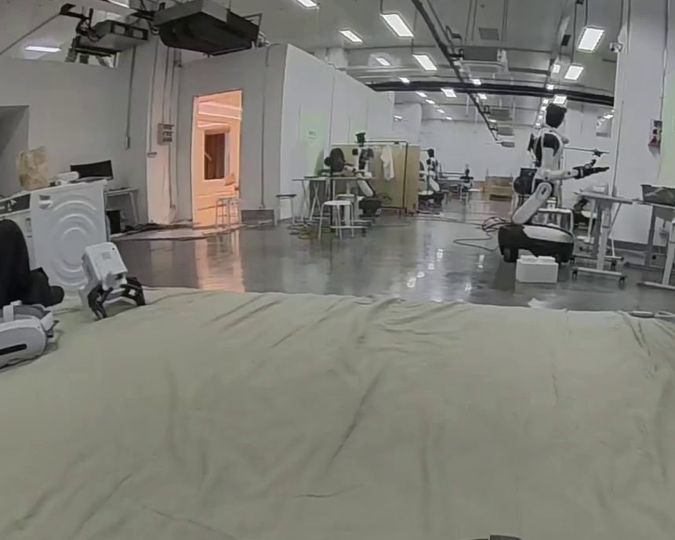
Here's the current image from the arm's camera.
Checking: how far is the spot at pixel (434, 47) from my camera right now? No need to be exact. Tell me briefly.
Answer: About 7.1 m.
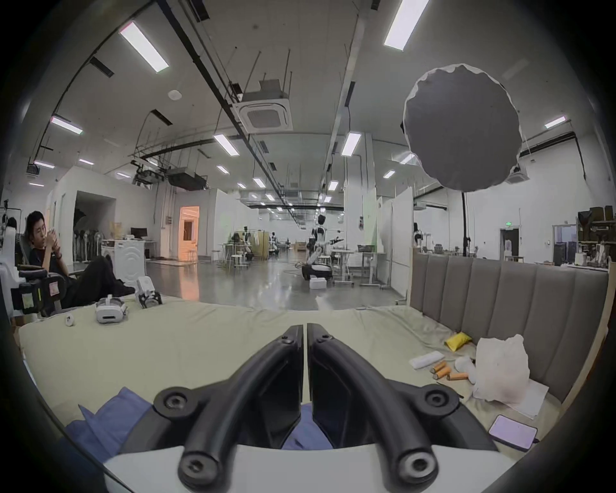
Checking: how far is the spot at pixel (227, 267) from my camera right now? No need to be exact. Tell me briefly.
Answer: About 5.4 m.
